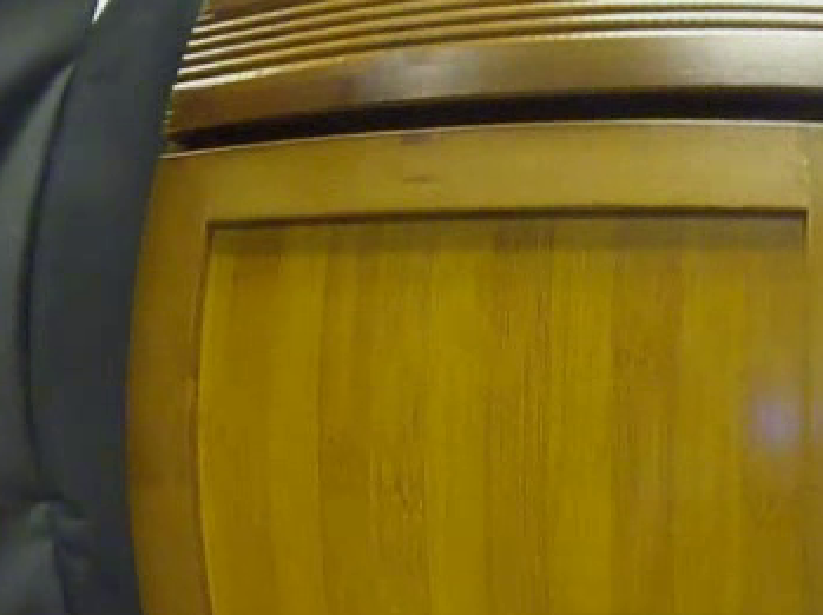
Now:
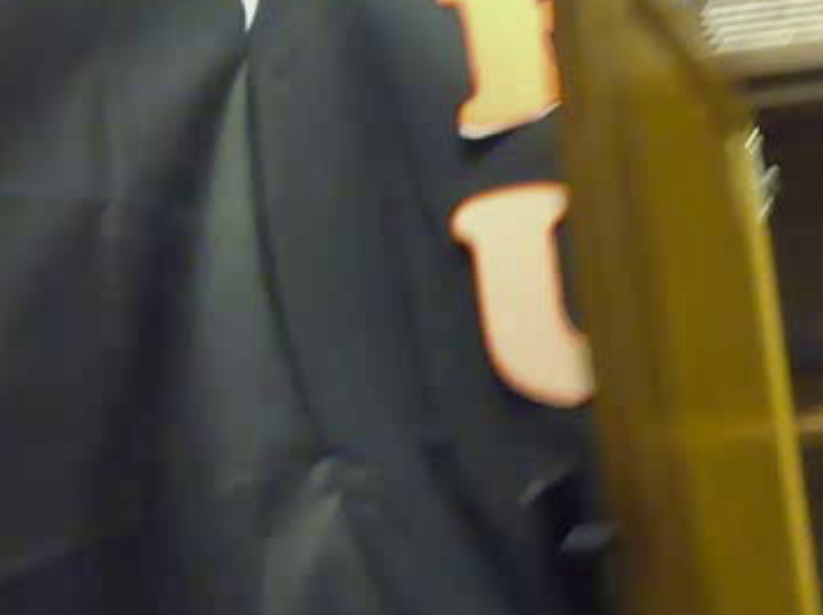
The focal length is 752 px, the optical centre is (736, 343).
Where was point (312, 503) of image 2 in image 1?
[24, 544]
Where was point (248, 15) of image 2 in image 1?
[96, 14]
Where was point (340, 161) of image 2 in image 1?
[124, 183]
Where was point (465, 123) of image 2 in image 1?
hidden
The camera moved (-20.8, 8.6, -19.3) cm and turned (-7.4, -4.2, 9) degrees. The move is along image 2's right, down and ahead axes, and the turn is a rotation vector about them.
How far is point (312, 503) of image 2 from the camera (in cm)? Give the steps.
In image 1: (24, 544)
Lens distortion: too large to triangulate
Depth by eye: about 83.7 cm
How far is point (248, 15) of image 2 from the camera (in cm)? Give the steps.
In image 1: (96, 14)
Lens distortion: too large to triangulate
Depth by eye: about 90.7 cm
